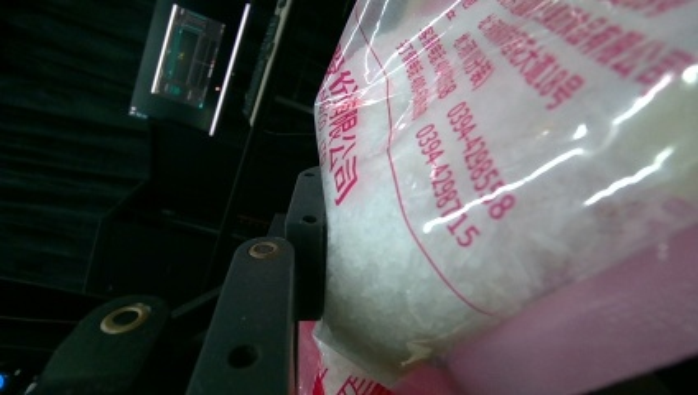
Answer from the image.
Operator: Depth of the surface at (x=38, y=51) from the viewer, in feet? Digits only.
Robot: 5.8
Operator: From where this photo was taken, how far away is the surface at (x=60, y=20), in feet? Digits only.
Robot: 5.7
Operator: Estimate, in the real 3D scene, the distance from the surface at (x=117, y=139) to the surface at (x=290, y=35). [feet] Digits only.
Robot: 4.4
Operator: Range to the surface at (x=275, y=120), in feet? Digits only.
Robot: 6.2
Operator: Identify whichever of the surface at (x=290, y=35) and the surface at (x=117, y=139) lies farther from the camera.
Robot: surface at (x=117, y=139)
